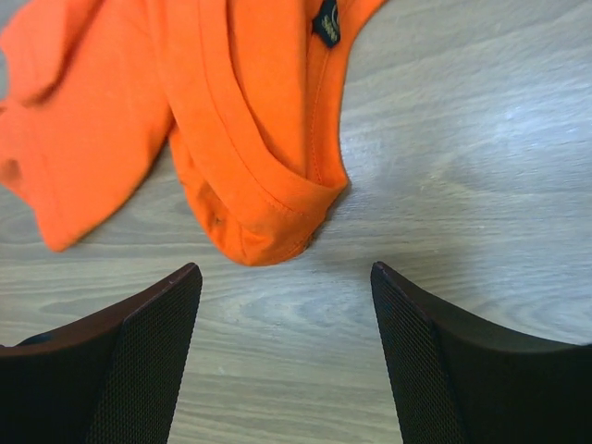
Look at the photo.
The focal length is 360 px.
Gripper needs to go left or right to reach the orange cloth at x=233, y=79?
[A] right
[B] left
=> [B]
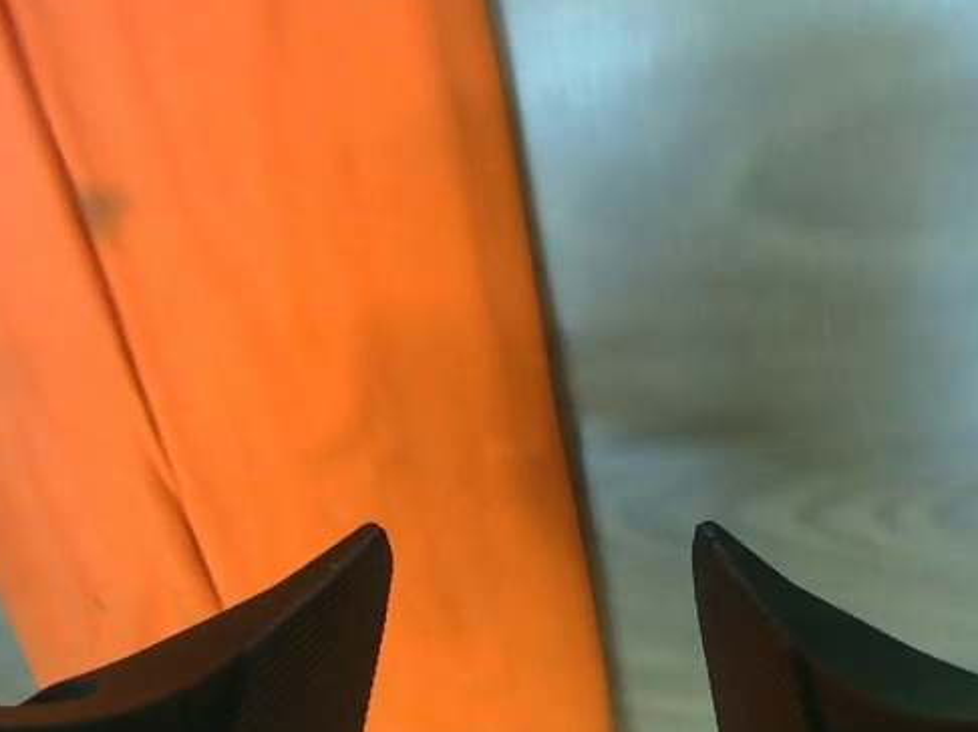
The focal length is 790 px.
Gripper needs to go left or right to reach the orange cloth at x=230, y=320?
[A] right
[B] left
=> [B]
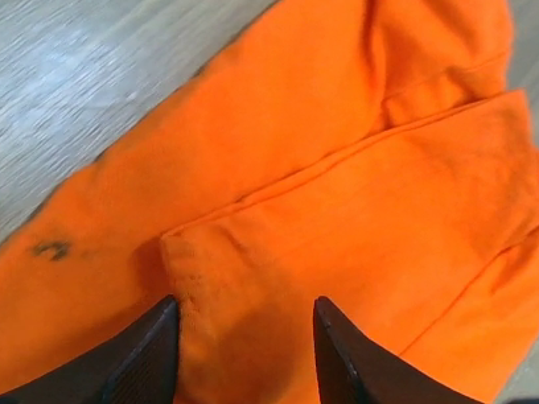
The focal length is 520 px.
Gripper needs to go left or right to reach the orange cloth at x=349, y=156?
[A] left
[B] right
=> [B]
